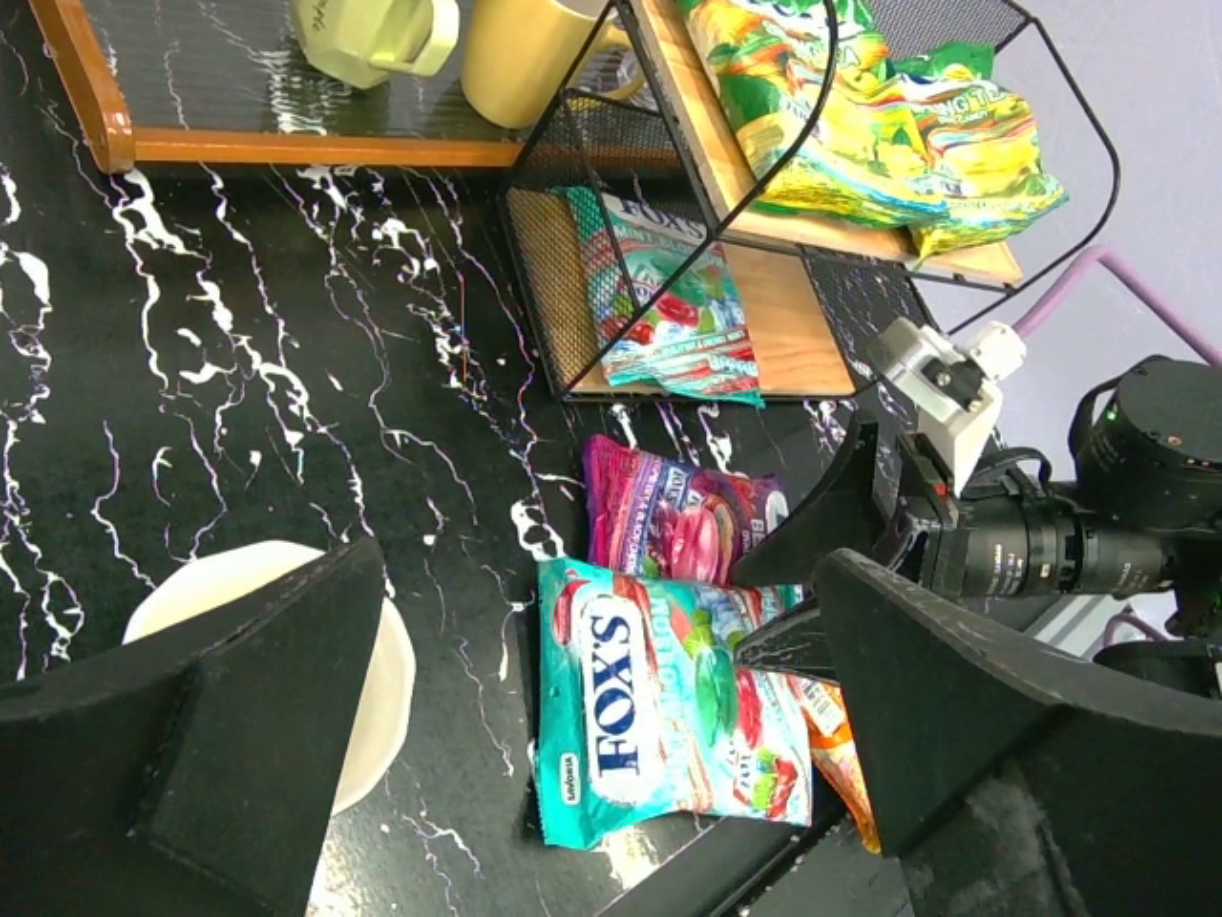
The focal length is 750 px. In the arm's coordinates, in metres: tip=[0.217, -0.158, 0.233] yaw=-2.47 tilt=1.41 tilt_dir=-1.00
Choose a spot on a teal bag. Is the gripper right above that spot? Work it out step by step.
Teal bag: at (650, 698)
Spot straight below the gripper: (416, 675)
Offset right in the picture ≈ 0.138 m
Offset up in the picture ≈ 0.023 m (measured in the arm's xy plane; from this camera angle, the point appears below the landing spot)
Picture right, in the arm's axes = (cos(yaw), sin(yaw)) = (cos(-2.47), sin(-2.47)) = (-0.783, -0.622)
Picture up, in the arm's axes = (-sin(yaw), cos(yaw)) = (0.622, -0.783)
Move = offset right × picture right + offset up × picture up = 0.138 × (-0.783, -0.622) + 0.023 × (0.622, -0.783) = (-0.094, -0.104) m
New position = tip + move = (0.217, -0.158) + (-0.094, -0.104) = (0.123, -0.262) m
Length of the move = √((-0.094)² + (-0.104)²) = 0.140 m
Lined up (within 0.02 m)? 0.140 ≥ 0.02, so no
